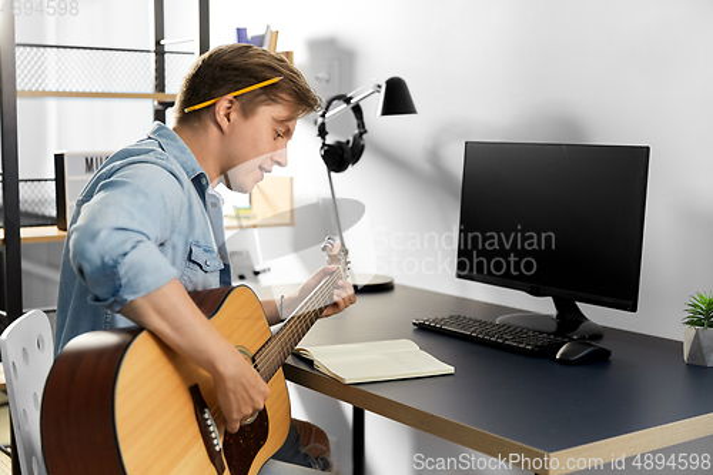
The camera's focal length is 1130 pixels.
Looking at this photo, is the black desk lamp near <357, 143> farther from the camera than the book near <374, 361>? Reply YES or NO. Answer: YES.
Find the distance between the computer keyboard near <495, 334> and the camera. Reply in plain English. Answer: Roughly 2.54 meters from the viewpoint.
Tell me: the guitar bridge near <207, 430> or the monitor stand near <558, 321>, which is nearer the camera? Reply in plain English. Answer: The guitar bridge is closer to the camera.
Estimate the true distance between the guitar bridge near <207, 430> and the black desk lamp near <357, 143>. Reply in plain English. Answer: Somewhere around 1.42 meters.
Is the computer monitor near <555, 227> more distant from the camera than 4 meters? Reply YES or NO. Answer: NO.
